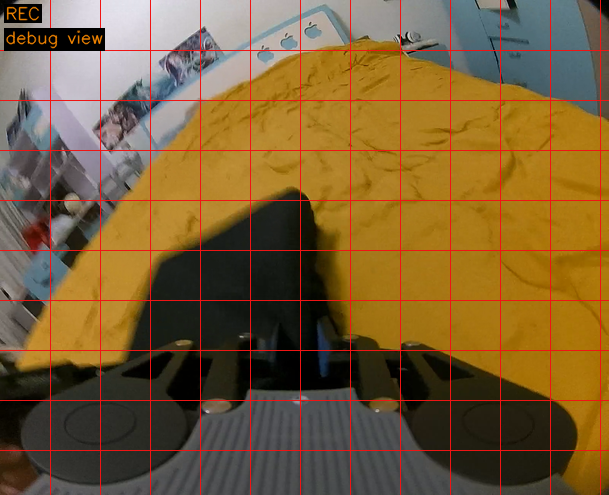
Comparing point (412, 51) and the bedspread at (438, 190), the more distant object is point (412, 51).
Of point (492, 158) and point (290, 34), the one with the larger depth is point (290, 34).
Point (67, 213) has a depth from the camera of 185.0 centimetres.
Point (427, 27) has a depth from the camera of 130.2 centimetres.
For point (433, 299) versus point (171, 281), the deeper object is point (171, 281).
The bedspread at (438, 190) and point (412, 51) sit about 142.5 centimetres from each other.
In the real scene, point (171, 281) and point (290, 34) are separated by 176.6 centimetres, point to point.
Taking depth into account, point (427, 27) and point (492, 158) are 192.2 centimetres apart.
